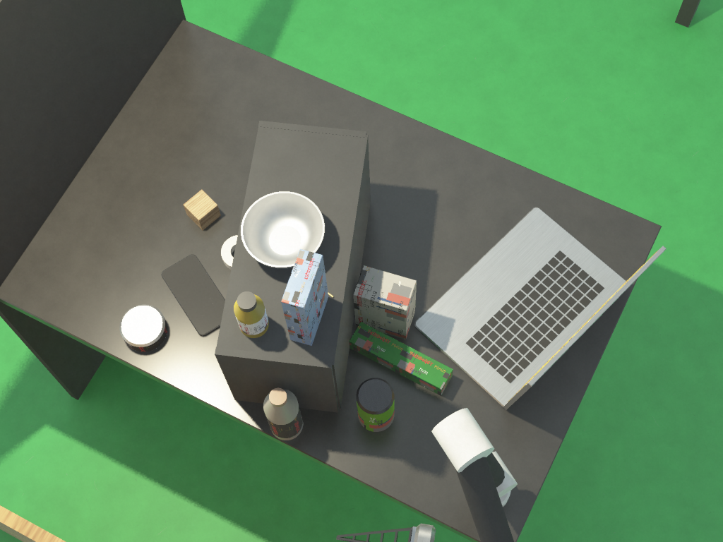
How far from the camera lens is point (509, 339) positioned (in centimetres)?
213.2

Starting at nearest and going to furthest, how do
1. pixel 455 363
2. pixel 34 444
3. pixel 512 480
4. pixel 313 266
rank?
pixel 313 266 < pixel 512 480 < pixel 455 363 < pixel 34 444

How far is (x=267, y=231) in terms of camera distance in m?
1.955

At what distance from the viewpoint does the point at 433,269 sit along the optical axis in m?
2.205

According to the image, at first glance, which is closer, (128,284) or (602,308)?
(602,308)

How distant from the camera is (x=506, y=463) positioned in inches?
80.88

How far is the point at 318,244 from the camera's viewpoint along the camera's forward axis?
1.895m

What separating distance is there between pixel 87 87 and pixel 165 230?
31.0cm

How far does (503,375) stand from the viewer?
2.106 meters

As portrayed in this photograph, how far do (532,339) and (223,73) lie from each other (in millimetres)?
848

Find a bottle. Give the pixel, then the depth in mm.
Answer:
(251, 315), 1809 mm

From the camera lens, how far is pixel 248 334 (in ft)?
6.151

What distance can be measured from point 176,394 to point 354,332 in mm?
816

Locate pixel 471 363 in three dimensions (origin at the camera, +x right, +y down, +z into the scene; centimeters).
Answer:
(20.3, 17.1, 211.6)

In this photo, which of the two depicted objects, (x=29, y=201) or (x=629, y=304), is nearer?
(x=29, y=201)

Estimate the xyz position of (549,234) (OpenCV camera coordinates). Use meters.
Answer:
(0.362, -0.070, 2.214)

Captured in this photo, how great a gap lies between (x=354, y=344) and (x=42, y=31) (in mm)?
774

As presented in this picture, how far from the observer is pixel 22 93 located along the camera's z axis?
1.999 meters

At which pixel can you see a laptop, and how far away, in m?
[522, 306], 2.157 m
